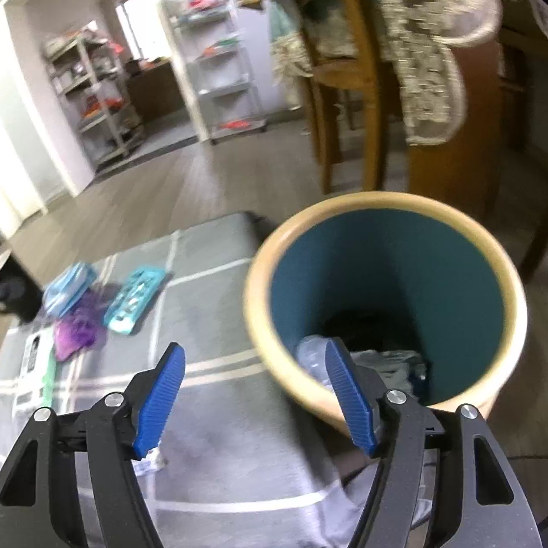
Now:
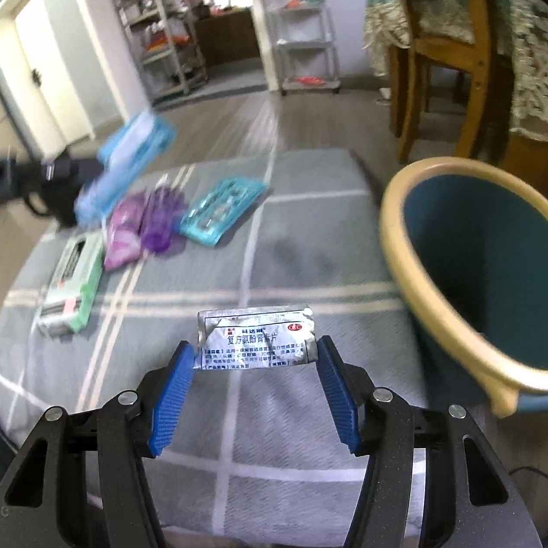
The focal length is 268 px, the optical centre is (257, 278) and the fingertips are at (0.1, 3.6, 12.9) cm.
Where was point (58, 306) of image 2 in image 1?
[28, 393]
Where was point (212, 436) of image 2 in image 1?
[140, 481]
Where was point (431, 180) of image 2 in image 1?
[313, 229]
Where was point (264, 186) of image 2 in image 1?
[166, 271]
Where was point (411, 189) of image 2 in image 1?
[284, 250]
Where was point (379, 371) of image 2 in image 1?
[254, 424]
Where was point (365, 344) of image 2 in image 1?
[240, 403]
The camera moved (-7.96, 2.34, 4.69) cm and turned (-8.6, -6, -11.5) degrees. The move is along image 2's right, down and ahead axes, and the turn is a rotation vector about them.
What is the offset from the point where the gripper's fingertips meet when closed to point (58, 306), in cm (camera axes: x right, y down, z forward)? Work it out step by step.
Same point in image 1: (28, 393)
Lens distortion: too large to triangulate
Depth ≈ 21.6 cm
Right of the camera ≈ -20.1 cm
Down from the camera ≈ 2.8 cm
Offset = (right, down, depth) - fingertips = (-20.1, 2.8, 21.6) - (0.1, 3.6, 12.9) = (-20.2, -0.8, 8.7) cm
Between the fingers? no
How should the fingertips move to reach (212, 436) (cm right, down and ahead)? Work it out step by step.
Same point in image 1: (140, 481)
Lens distortion: too large to triangulate
Depth ≈ 14.4 cm
Right of the camera ≈ -2.8 cm
Down from the camera ≈ 9.7 cm
Offset = (right, down, depth) - fingertips = (-2.8, 9.7, 14.4) - (0.1, 3.6, 12.9) = (-2.9, 6.1, 1.5) cm
Between the fingers? no
